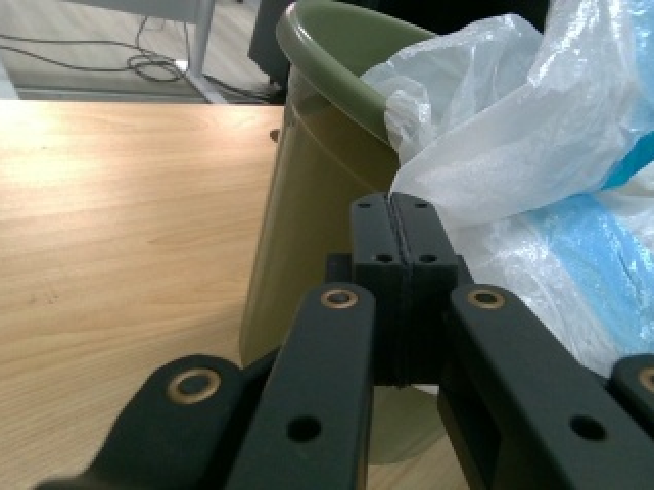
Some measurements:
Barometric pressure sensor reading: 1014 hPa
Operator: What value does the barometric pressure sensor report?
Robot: 1014 hPa
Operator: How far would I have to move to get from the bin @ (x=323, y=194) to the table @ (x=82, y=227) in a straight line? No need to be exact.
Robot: Approx. 9 in
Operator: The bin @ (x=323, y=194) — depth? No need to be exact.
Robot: Approx. 7 in
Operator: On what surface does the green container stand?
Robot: On a wooden tabletop
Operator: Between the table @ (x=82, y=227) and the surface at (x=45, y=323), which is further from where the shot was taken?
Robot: The table @ (x=82, y=227)
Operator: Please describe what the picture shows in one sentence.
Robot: A black robotic gripper is positioned in front of a green bin and a crumpled white and blue plastic bag, with a light wooden table beneath and cables on the floor in the background.
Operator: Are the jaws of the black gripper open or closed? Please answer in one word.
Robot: Closed
